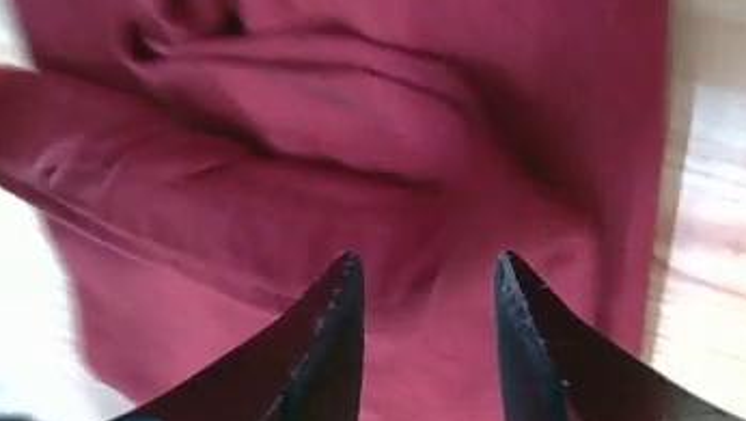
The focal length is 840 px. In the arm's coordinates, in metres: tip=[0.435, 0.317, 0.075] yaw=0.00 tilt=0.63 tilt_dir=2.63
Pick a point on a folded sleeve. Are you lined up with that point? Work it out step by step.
Folded sleeve: pixel (296, 100)
Spot straight below the gripper: (535, 160)
Gap right in the picture ≈ -0.060 m
Gap up in the picture ≈ 0.000 m
Picture right, in the arm's axes = (cos(yaw), sin(yaw)) = (cos(0.00), sin(0.00)) = (1.000, 0.000)
Picture up, in the arm's axes = (-sin(yaw), cos(yaw)) = (0.000, 1.000)
Move = gap right × picture right + gap up × picture up = -0.060 × (1.000, 0.000) + 0.000 × (0.000, 1.000) = (-0.060, 0.000) m
Goal = tip + move = (0.435, 0.317) + (-0.060, 0.000) = (0.375, 0.317) m
Distance to move = √((-0.060)² + 0.000²) = 0.060 m
Lined up (within 0.02 m)? 0.060 ≥ 0.02, so no
